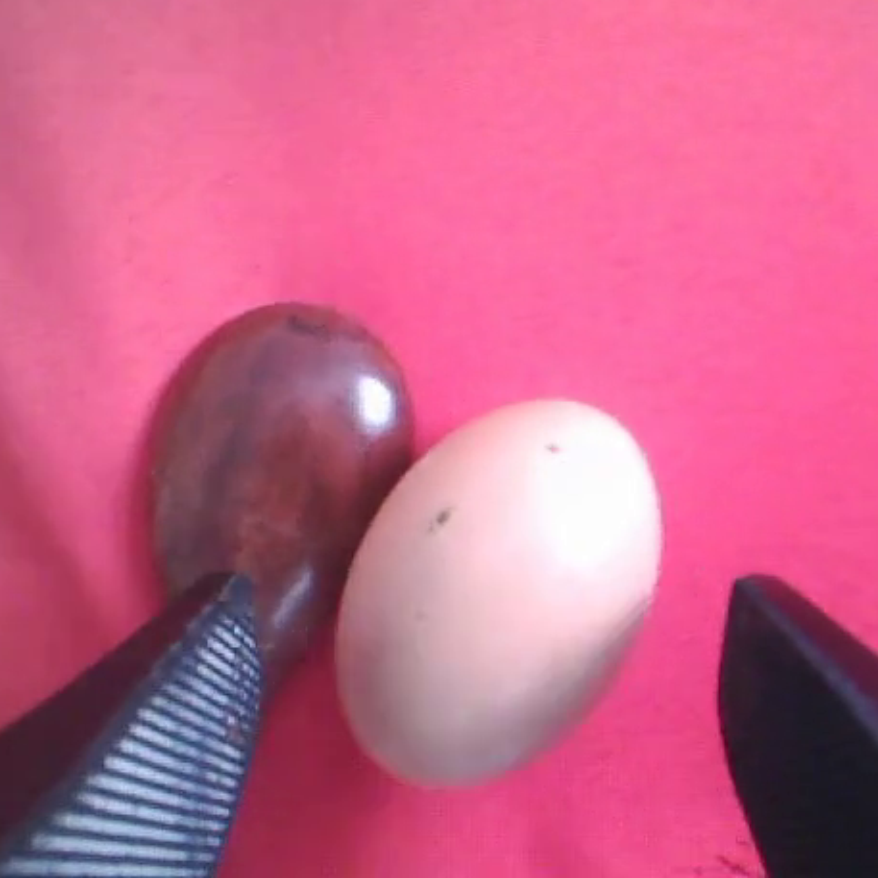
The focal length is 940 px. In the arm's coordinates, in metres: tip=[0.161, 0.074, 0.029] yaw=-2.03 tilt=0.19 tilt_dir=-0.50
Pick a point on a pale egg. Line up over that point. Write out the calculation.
Pale egg: at (500, 579)
Where the gripper would land: (498, 645)
Gap right in the image ~ 0.000 m
Gap up in the image ~ 0.008 m
Image right, in the arm's axes = (cos(yaw), sin(yaw)) = (cos(-2.03), sin(-2.03)) = (-0.443, -0.896)
Image up, in the arm's axes = (-sin(yaw), cos(yaw)) = (0.896, -0.443)
Move = gap right * image right + gap up * image up = 0.000 * (-0.443, -0.896) + 0.008 * (0.896, -0.443) = (0.007, -0.004) m
New position = tip + move = (0.161, 0.074) + (0.007, -0.004) = (0.168, 0.070) m
Length of the move = sqrt(0.007**2 + (-0.004)**2) = 0.008 m
Lined up to begin with (within 0.02 m)? 0.008 < 0.02, so yes
